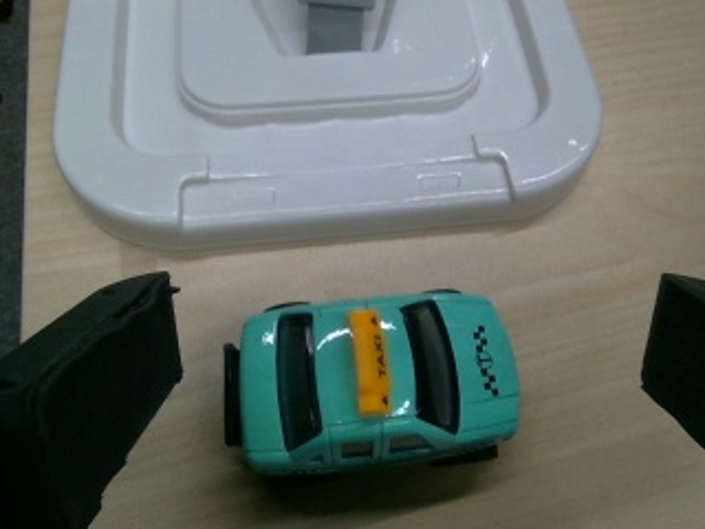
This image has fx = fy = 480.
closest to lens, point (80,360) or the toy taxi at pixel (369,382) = Point (80,360)
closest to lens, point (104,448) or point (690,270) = Point (104,448)
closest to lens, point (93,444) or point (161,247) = Point (93,444)
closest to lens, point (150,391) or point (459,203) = Point (150,391)
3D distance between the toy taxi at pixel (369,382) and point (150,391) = 3.8 cm
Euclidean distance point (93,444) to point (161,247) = 7.8 cm
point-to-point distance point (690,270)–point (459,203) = 7.3 cm
